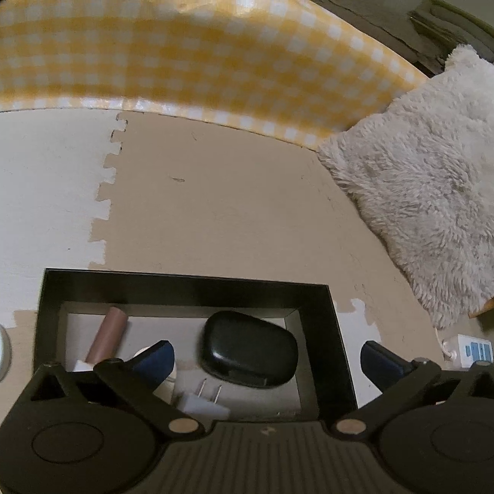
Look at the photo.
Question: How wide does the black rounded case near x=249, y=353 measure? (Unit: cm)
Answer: 5.3 centimeters.

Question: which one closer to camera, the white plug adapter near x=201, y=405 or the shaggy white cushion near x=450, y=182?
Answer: The white plug adapter.

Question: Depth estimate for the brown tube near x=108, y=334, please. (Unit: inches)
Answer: 6.6 inches.

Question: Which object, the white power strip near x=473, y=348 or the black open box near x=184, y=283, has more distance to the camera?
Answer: The white power strip.

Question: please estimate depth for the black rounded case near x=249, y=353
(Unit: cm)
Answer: 20.1 centimeters.

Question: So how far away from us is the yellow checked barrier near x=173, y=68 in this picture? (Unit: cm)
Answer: 26.9 centimeters.

